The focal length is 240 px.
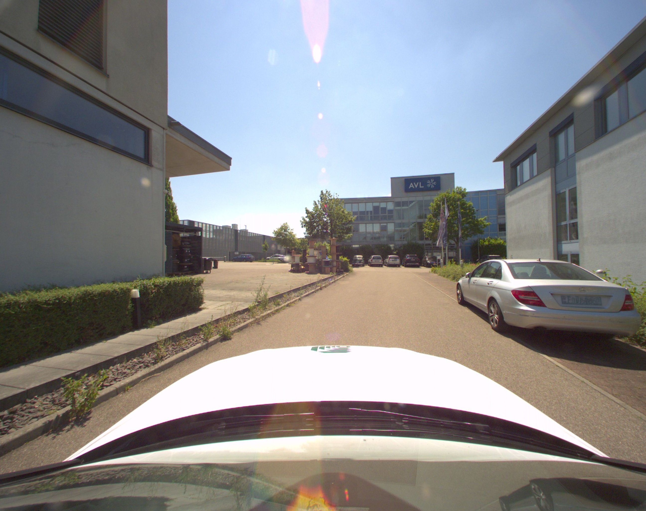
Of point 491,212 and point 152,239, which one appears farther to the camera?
point 491,212

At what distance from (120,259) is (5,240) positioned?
1684 millimetres

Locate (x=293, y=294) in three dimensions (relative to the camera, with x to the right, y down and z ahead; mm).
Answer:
(-1259, 1475, 8944)

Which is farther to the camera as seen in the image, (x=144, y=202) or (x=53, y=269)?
(x=144, y=202)

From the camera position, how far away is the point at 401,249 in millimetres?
38790

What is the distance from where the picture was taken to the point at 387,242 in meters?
41.1

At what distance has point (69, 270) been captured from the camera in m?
4.52

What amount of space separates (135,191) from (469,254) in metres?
42.8

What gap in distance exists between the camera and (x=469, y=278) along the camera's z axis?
671 cm

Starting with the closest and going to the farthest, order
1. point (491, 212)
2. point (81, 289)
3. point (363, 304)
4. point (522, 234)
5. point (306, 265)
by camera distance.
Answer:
point (81, 289) → point (363, 304) → point (522, 234) → point (306, 265) → point (491, 212)

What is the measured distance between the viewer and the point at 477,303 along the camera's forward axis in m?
5.98

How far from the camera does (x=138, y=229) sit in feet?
19.1

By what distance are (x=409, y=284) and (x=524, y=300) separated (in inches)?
352

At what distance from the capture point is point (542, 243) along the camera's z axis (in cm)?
1415

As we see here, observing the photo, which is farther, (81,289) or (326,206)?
(326,206)

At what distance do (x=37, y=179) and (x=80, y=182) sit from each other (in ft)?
2.01

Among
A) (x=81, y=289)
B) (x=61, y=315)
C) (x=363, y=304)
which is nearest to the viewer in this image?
(x=61, y=315)

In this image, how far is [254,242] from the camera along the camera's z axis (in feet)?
260

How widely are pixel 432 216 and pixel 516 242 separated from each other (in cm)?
2370

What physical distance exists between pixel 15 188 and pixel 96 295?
2123 millimetres

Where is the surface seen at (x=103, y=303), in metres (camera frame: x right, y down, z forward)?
(-3.70, 0.81, 3.99)

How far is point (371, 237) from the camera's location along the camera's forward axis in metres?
41.6

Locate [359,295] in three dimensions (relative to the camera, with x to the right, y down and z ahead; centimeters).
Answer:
(125, 161, 952)
